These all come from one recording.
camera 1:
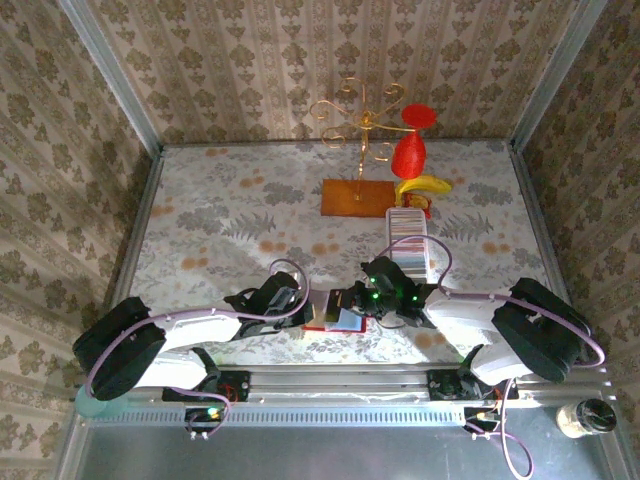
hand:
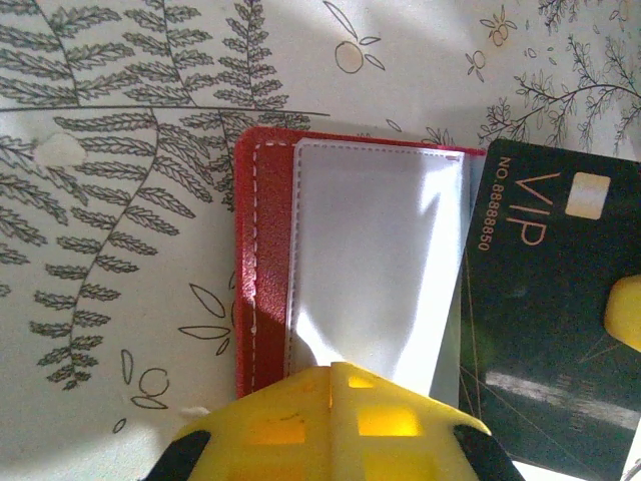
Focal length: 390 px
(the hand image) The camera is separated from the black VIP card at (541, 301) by 107 millimetres.
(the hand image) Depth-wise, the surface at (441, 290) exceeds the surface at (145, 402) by 37 millimetres.
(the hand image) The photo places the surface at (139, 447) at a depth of 78 millimetres.
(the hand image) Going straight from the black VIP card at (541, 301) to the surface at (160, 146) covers 103 millimetres.
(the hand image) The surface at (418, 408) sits 69 millimetres from the camera.
